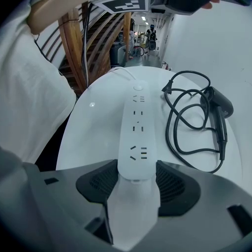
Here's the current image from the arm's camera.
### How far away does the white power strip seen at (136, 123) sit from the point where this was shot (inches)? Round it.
4 in

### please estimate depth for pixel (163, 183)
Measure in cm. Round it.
6 cm

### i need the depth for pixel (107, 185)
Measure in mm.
70 mm

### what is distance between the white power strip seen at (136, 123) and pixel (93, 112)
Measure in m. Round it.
0.12 m

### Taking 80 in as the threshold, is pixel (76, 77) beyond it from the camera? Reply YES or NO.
NO

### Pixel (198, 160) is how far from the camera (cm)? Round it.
10 cm

